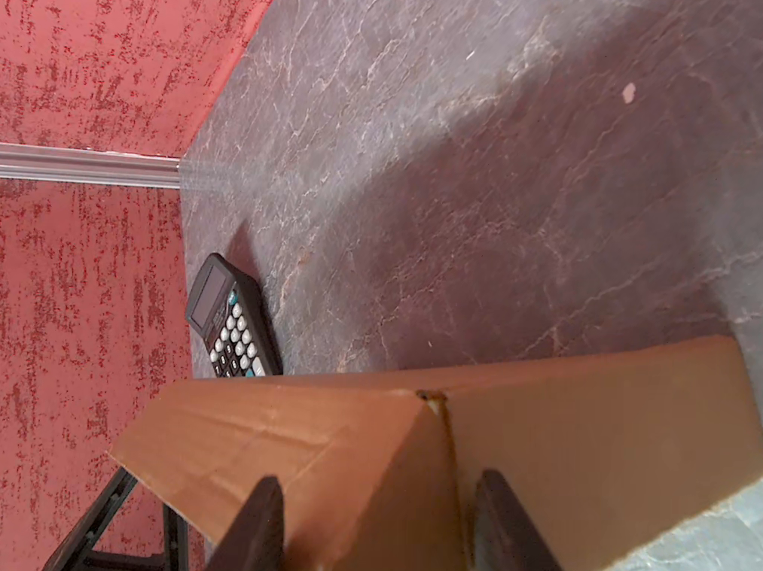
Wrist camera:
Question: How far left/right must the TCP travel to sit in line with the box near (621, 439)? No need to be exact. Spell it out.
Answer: six centimetres right

